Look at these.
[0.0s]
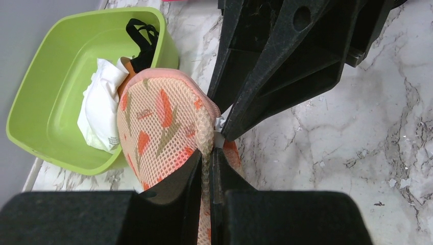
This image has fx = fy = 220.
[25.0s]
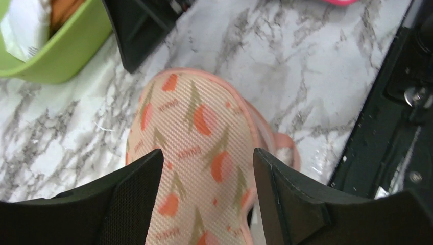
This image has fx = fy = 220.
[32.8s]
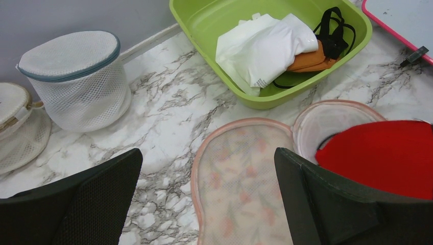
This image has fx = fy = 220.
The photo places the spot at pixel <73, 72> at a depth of 33.7 centimetres.
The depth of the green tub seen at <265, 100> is 34.1 centimetres.
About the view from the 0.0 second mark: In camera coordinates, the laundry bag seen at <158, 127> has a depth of 17.2 centimetres.
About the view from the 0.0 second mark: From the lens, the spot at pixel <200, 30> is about 39.9 centimetres away.
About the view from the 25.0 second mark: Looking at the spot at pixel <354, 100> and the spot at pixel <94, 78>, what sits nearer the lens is the spot at pixel <354, 100>.
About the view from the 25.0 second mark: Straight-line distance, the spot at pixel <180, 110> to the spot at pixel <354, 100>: 22.6 centimetres.
